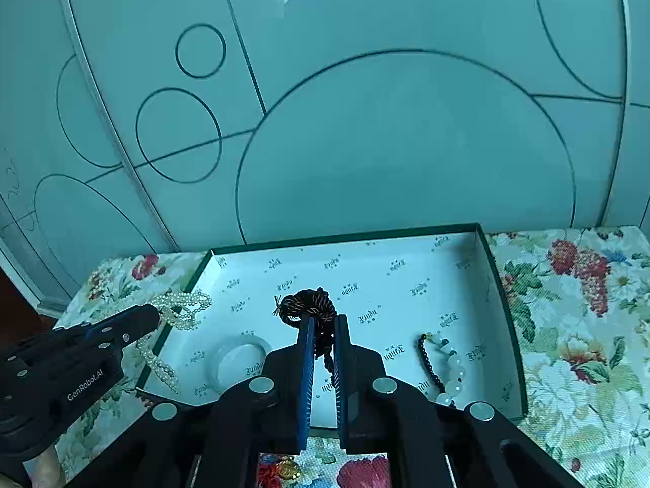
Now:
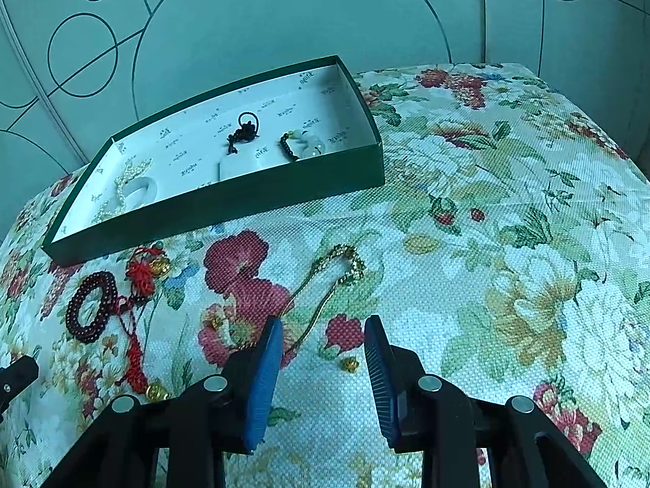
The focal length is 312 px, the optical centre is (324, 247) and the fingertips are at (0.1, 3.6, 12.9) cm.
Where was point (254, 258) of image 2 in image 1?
out of view
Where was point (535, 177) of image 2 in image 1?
[629, 416]
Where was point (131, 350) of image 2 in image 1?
out of view
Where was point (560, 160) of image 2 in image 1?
out of view
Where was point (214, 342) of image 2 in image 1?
out of view
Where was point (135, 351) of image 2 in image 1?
out of view
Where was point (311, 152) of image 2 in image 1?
[454, 383]
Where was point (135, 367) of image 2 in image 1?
out of view
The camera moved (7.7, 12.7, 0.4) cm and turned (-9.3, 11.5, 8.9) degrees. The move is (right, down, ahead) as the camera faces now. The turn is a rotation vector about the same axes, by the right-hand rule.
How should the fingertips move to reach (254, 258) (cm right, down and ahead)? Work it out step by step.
Match in image 1: out of view, so can't triangulate
Depth ≈ 19.5 cm
Right of the camera = (x - centre x) * depth / focal length = (254 - 324) * 19.5 / 312 = -4.4 cm
Down from the camera = (y - centre y) * depth / focal length = (258 - 247) * 19.5 / 312 = 0.7 cm
From the fingertips = (right, down, depth) - fingertips = (-4.4, 0.7, 19.5) - (0.1, 3.6, 12.9) = (-4.5, -2.9, 6.6) cm
If I closed now, would that point be between the fingertips? no
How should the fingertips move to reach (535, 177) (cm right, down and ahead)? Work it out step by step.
Match in image 1: (629, 416)
Lens distortion: too large to triangulate
Depth ≈ 19.1 cm
Right of the camera ≈ 15.8 cm
Down from the camera ≈ -5.3 cm
From the fingertips = (right, down, depth) - fingertips = (15.8, -5.3, 19.1) - (0.1, 3.6, 12.9) = (15.7, -8.9, 6.2) cm
If I closed now, would that point be between the fingertips? no
